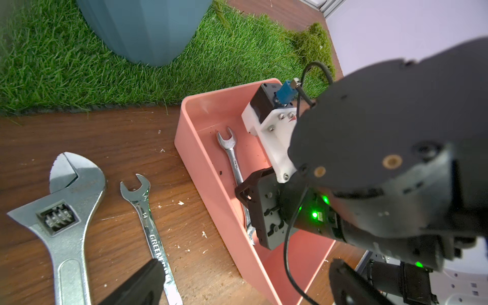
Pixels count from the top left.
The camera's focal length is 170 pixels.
Would the hand remain short of the adjustable wrench at pixel (65, 211) following a 38 mm forward move along its axis?
(A) No
(B) Yes
B
For alignment with the adjustable wrench at pixel (65, 211), is a rightward move of the end effector required?
(A) Yes
(B) No
B
